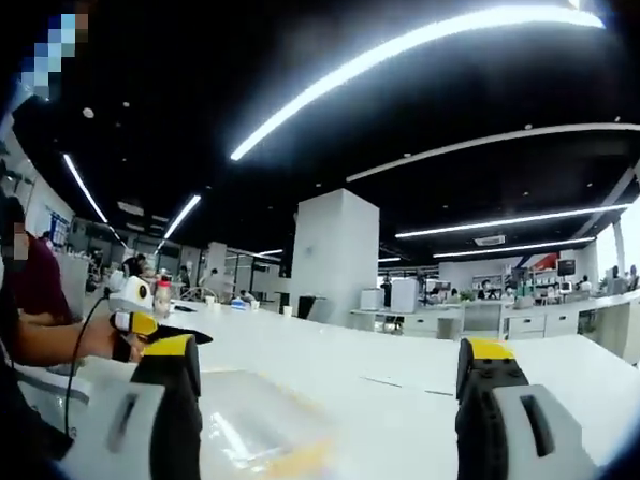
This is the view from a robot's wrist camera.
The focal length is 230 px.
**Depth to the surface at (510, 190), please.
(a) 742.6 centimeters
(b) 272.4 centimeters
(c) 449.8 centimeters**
b

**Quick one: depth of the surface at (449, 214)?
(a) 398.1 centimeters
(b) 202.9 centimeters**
a

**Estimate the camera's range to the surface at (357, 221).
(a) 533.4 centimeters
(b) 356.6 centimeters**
b

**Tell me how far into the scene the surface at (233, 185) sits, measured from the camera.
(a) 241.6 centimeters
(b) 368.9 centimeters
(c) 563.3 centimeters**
b

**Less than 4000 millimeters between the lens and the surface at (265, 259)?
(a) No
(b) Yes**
a

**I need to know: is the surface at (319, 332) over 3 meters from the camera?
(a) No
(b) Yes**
a

